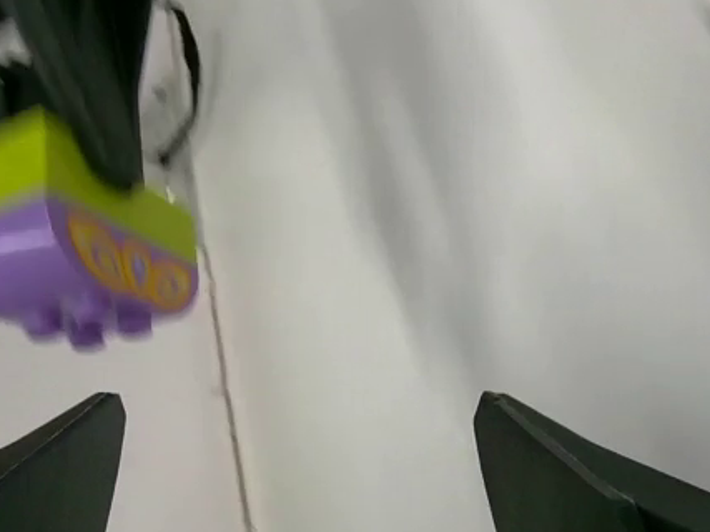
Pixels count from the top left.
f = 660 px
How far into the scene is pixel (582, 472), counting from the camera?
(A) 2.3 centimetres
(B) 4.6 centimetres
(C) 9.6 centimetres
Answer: (C)
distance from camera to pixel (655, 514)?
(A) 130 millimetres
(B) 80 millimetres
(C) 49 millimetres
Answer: (B)
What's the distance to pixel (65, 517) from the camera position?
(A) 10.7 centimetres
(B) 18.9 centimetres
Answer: (A)
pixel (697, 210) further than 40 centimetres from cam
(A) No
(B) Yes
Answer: (A)
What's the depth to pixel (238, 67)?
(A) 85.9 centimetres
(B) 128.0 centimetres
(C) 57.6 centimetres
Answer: (C)
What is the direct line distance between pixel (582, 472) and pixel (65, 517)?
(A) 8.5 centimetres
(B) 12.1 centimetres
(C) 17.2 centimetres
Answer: (A)
